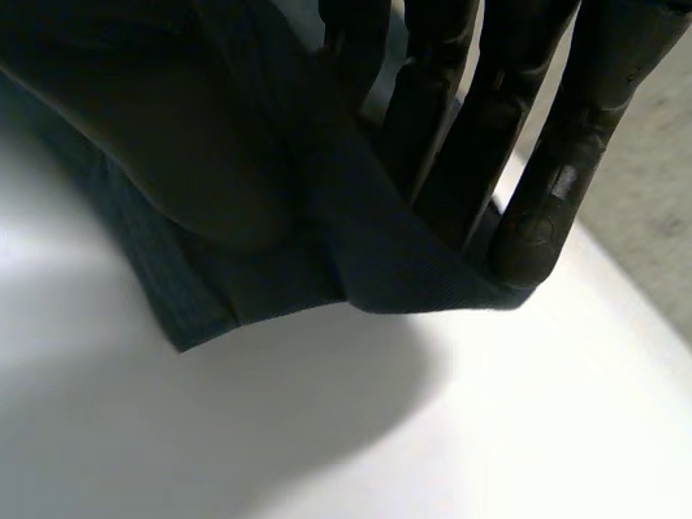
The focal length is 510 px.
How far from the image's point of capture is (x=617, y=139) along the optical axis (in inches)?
22.94

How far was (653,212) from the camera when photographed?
566mm

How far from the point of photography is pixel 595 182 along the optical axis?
601mm

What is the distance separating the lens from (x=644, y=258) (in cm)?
57.5

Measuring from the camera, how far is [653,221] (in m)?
0.57

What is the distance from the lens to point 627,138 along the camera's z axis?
1.891ft
